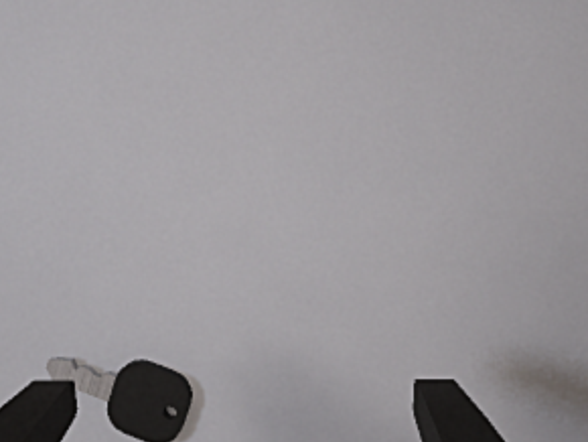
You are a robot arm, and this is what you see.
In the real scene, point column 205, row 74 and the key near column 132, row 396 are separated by 9.6 centimetres, point to point.
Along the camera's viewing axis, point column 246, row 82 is 17.4 centimetres out.
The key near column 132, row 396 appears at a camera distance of 18.5 centimetres.
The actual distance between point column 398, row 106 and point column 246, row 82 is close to 4.2 centimetres.
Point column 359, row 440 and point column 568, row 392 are 6.0 centimetres apart.
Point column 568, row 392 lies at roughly 17.3 centimetres from the camera.
